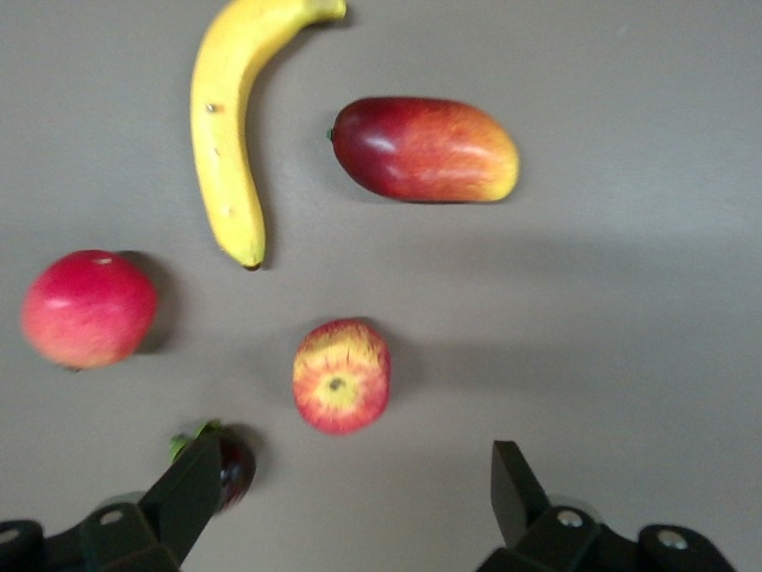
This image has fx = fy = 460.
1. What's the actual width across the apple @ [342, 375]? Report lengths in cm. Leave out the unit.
6.3
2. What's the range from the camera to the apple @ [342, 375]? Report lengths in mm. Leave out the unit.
294
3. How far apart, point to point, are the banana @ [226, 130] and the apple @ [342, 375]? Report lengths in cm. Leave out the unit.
17.5
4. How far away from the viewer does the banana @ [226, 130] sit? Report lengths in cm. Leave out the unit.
29.8
